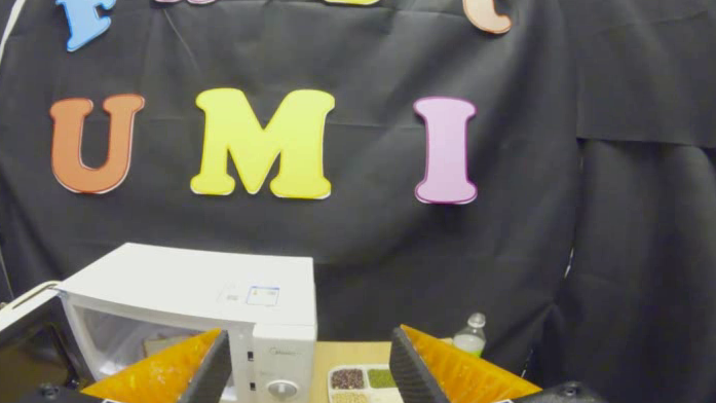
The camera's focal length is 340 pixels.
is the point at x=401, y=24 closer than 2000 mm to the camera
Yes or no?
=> Yes.
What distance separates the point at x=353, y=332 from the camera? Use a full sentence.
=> In camera coordinates, the point at x=353, y=332 has a depth of 861 mm.
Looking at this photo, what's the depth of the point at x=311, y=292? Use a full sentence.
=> The point at x=311, y=292 appears at a camera distance of 509 mm.
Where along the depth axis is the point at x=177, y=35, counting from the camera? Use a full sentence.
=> The range from the camera to the point at x=177, y=35 is 669 mm.
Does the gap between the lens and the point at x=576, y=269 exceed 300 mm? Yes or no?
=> Yes.
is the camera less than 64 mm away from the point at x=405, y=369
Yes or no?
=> No.
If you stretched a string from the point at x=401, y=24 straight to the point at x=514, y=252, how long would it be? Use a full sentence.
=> In the real scene, the point at x=401, y=24 and the point at x=514, y=252 are separated by 774 mm, point to point.
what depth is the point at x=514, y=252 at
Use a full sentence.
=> Along the camera's viewing axis, the point at x=514, y=252 is 862 mm out.
